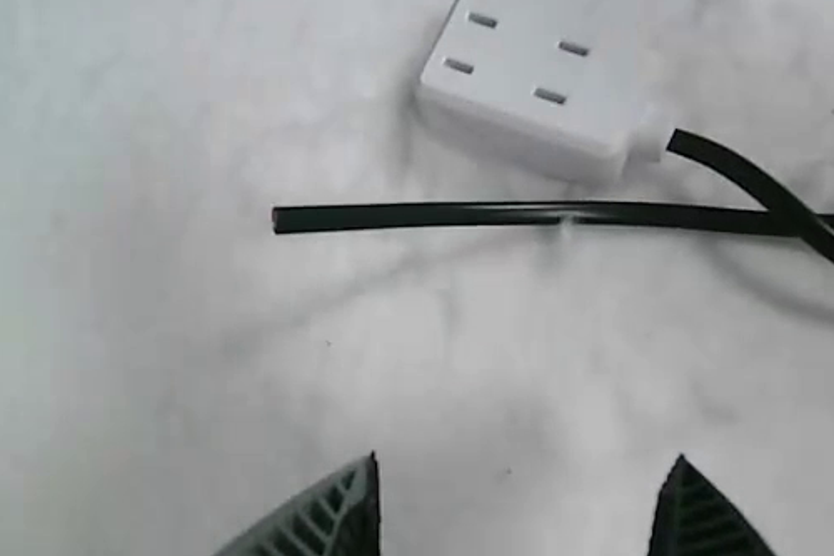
Tell me the actual length of the corded plug at column 517, row 82. (in centimetres)
Estimated 5.3 centimetres.
Where along the depth axis is the corded plug at column 517, row 82, counting from the camera in centimetres?
It's about 15.8 centimetres away.
